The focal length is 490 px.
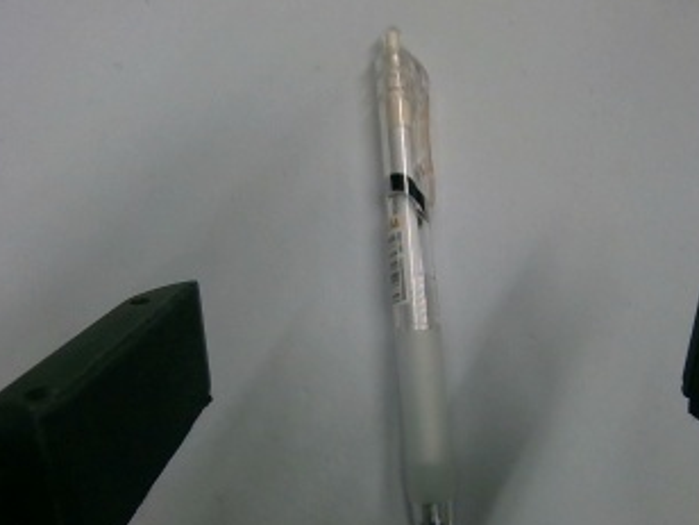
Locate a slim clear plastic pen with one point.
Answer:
[409,276]

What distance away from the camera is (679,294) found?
141 millimetres

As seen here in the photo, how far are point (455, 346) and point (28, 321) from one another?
10.6cm

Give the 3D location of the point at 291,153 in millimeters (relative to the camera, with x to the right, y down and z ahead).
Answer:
(-16, -32, 147)

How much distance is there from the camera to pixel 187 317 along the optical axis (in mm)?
81

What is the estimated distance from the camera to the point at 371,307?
133 mm

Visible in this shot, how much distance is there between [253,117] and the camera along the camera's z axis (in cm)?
15.0

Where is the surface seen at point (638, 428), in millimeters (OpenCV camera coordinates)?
(80, 46, 127)

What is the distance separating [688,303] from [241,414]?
13.4cm

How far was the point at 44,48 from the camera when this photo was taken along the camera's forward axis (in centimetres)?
15.2

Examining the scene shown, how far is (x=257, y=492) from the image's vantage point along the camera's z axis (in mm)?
116

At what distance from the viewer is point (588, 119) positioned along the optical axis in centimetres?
16.1

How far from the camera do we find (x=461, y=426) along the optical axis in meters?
0.12

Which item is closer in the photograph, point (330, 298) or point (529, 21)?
point (330, 298)

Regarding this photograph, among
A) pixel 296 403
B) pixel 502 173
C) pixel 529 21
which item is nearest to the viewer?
pixel 296 403

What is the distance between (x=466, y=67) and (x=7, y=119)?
0.14 meters

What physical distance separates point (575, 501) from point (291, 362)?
81mm

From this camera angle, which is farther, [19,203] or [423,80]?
[423,80]
